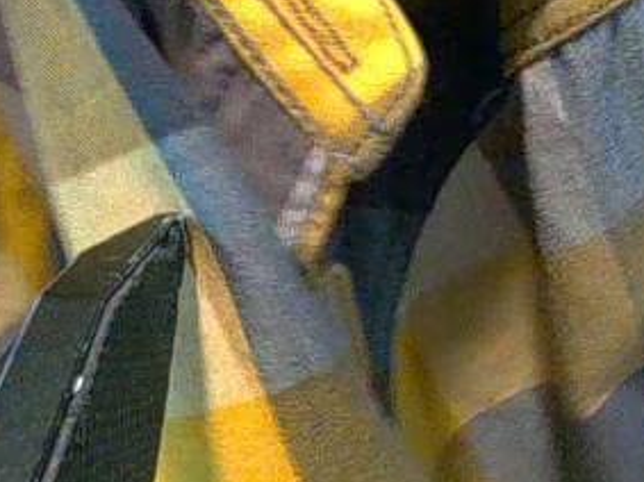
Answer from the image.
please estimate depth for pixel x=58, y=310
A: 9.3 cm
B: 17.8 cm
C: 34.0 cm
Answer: A: 9.3 cm
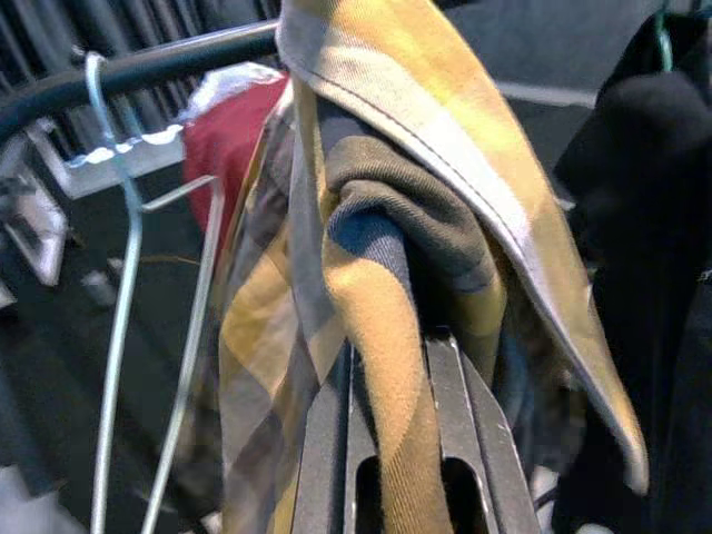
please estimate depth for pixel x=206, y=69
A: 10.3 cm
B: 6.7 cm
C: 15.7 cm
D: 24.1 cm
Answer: D: 24.1 cm
